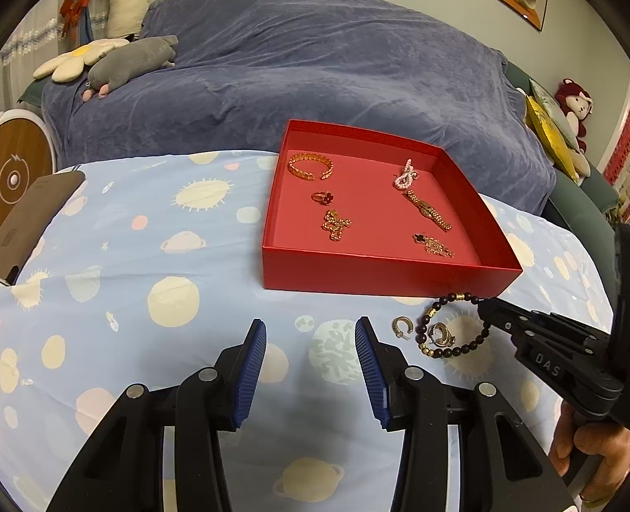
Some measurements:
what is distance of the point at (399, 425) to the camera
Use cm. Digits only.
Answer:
6.2
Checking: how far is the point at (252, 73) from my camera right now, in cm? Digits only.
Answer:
68.8
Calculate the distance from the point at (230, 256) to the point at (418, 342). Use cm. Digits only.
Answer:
17.4
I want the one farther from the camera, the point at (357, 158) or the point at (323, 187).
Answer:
point at (357, 158)
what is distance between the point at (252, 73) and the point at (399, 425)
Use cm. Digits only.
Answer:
95.1
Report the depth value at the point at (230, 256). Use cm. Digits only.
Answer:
21.1
